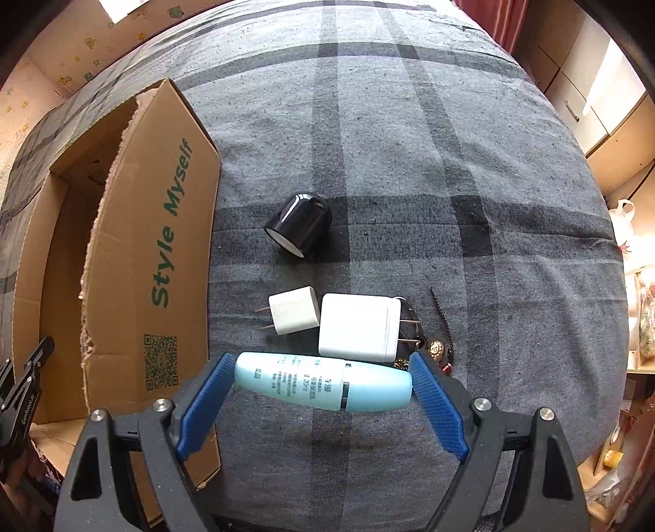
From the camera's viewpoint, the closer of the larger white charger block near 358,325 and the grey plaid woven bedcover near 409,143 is the larger white charger block.
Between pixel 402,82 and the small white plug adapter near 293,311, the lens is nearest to the small white plug adapter near 293,311.
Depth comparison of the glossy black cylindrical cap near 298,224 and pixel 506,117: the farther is pixel 506,117.
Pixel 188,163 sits 15.7 centimetres from the camera.
